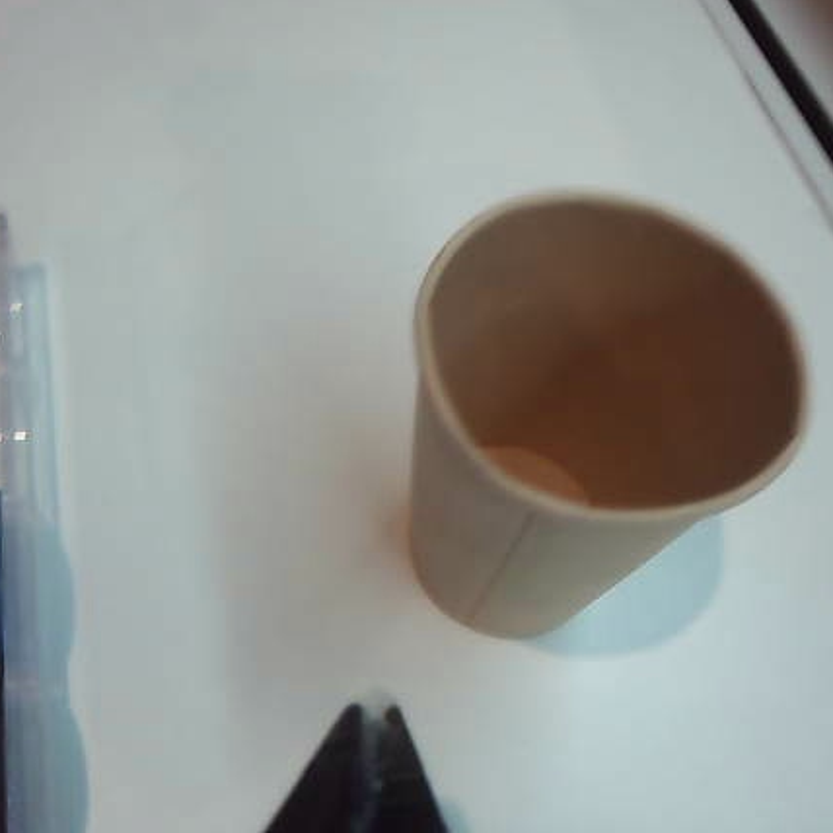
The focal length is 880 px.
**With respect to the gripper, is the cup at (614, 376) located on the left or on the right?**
right

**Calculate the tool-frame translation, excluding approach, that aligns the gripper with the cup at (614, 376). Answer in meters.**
0.045 to the right and 0.034 down

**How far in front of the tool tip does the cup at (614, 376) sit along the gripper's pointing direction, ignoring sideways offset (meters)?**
0.121

